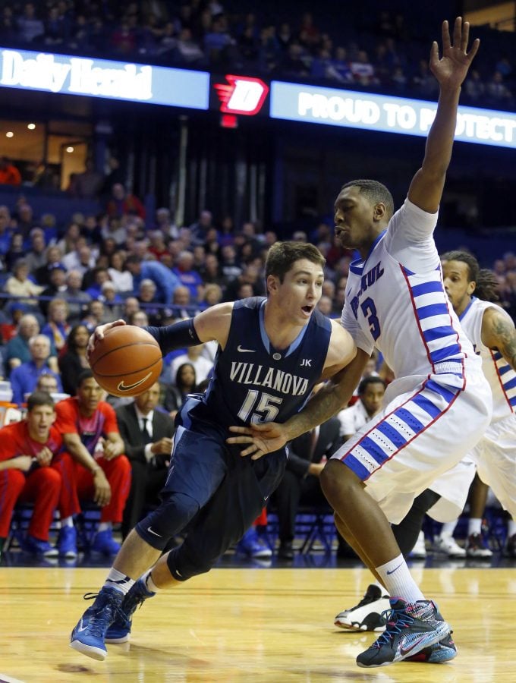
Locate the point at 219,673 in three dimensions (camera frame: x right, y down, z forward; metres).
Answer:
(-0.13, 1.17, 3.53)

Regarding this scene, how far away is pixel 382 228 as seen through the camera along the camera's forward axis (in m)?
4.20

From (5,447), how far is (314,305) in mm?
4000

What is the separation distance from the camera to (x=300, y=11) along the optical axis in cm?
2231

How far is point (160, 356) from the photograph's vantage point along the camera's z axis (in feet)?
13.3

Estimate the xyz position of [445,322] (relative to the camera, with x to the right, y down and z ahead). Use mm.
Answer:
(735, -76, 3943)

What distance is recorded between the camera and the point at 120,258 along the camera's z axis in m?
12.9

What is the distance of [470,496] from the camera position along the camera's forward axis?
29.1ft

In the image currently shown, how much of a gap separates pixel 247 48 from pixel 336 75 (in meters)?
1.80

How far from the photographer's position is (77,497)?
7625 mm

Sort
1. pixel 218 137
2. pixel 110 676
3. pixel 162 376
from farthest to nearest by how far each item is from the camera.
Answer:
pixel 218 137 → pixel 162 376 → pixel 110 676

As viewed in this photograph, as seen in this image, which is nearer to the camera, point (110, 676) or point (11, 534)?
point (110, 676)

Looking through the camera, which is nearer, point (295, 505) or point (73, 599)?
point (73, 599)

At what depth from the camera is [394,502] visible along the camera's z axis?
13.5 ft

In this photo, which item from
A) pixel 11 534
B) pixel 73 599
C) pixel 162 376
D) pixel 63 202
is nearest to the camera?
pixel 73 599

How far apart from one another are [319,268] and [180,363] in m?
6.13

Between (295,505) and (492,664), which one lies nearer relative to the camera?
(492,664)

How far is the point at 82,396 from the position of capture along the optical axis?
777 cm

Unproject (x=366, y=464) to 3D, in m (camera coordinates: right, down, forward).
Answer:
(0.41, 0.47, 3.79)

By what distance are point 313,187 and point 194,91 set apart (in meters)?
5.94

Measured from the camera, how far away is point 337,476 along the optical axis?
12.5 feet

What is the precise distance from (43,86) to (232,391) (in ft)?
41.5

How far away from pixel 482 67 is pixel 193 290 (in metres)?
11.7
